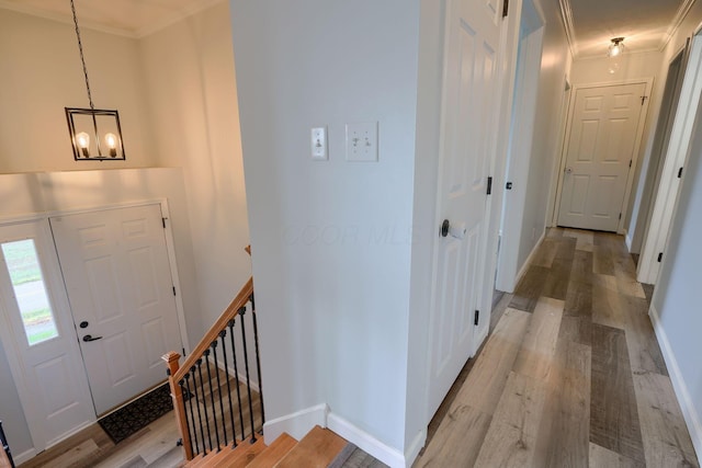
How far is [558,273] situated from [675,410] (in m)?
1.86

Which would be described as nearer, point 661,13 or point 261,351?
point 261,351

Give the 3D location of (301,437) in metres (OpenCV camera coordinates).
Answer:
(-0.23, 0.94, 1.50)

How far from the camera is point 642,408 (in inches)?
61.4

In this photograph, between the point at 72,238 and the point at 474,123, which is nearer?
the point at 474,123

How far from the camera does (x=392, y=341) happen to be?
1115 millimetres

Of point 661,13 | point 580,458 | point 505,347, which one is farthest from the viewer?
point 661,13

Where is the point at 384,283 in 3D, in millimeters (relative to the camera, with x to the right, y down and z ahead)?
(111, 164, 1081)

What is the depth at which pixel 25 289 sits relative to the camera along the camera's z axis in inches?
111

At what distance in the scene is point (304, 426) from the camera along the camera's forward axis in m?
1.47

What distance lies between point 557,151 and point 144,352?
581cm

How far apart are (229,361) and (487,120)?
3.88 metres

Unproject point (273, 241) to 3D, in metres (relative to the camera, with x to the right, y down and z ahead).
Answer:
(-0.32, 0.03, 1.34)

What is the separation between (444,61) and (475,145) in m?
0.53

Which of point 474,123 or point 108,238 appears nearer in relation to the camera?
point 474,123

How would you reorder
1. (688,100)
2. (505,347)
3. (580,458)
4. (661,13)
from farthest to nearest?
1. (661,13)
2. (688,100)
3. (505,347)
4. (580,458)

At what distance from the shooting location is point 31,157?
3.00 metres

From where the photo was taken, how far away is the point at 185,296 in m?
3.95

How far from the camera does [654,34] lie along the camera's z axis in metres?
3.76

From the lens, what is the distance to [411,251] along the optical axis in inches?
39.4

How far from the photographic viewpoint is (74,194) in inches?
118

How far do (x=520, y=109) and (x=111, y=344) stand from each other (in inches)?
179

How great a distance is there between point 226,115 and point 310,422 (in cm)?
266
